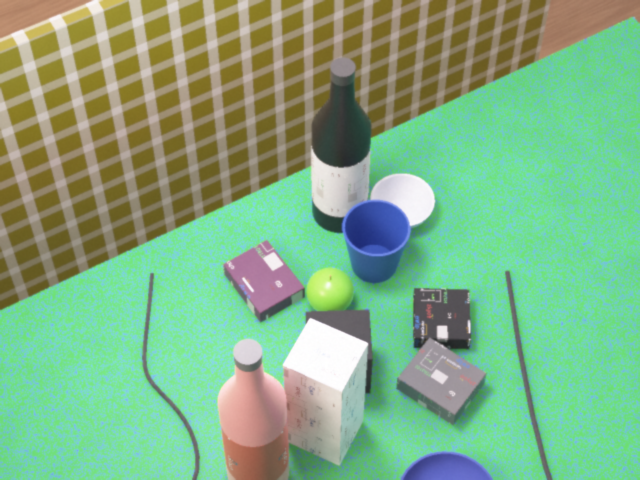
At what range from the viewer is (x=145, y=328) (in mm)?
1783

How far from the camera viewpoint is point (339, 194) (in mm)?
1794

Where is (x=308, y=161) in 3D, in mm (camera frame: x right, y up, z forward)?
(-19, 131, 2296)

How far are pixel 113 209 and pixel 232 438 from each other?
2.212ft

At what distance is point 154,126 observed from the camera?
2009 millimetres

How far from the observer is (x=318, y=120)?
5.634ft

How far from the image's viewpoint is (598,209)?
1.893 m

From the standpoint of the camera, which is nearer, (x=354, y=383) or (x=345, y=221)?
(x=354, y=383)

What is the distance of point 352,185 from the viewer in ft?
5.849

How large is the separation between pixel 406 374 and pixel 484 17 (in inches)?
30.14

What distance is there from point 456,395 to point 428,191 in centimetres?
31.0

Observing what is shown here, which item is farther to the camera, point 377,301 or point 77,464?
point 377,301

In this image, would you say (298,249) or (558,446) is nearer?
(558,446)

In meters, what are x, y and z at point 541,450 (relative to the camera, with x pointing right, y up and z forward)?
(0.272, -0.258, 1.688)

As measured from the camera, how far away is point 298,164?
7.504ft

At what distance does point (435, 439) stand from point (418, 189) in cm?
36.6

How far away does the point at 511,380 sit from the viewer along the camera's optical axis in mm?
1748
